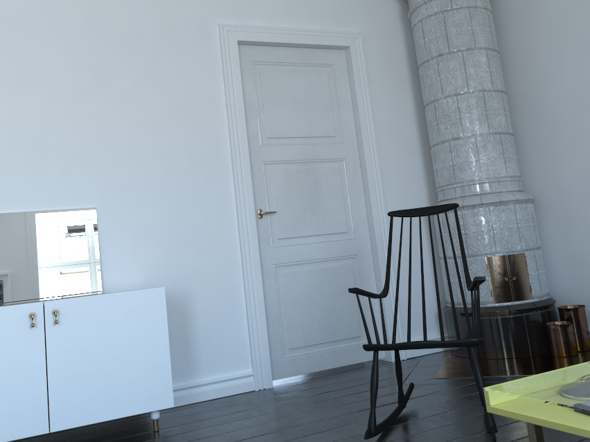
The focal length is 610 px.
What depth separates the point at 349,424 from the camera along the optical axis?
9.91 feet

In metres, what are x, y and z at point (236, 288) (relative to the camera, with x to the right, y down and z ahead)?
(-0.38, 0.44, 4.04)

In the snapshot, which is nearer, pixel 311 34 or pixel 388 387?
pixel 388 387

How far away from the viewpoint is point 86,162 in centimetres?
370

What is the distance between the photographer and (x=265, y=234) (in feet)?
13.8

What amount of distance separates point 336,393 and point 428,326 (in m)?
1.25

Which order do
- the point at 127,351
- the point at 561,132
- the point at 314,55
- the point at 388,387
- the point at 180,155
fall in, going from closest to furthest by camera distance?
the point at 127,351 < the point at 388,387 < the point at 180,155 < the point at 561,132 < the point at 314,55

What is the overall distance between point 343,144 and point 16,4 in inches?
94.6

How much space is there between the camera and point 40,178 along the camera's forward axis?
3580mm

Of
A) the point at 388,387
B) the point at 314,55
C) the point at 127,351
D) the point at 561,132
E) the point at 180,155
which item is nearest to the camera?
the point at 127,351

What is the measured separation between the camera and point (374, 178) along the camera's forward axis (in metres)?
4.56

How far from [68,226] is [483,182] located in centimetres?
274

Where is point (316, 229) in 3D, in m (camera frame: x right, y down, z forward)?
(0.16, 0.06, 4.39)

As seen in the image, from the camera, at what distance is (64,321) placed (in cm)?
305

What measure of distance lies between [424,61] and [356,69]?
51cm

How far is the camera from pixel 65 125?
3.67 metres

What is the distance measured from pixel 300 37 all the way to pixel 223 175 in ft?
4.00

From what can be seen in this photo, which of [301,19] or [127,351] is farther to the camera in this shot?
[301,19]

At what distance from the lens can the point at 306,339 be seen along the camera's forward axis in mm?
4272

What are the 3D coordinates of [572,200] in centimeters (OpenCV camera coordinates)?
(190, -15, 422)

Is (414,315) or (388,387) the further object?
(414,315)

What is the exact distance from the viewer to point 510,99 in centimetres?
461

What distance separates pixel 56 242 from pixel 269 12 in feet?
7.18
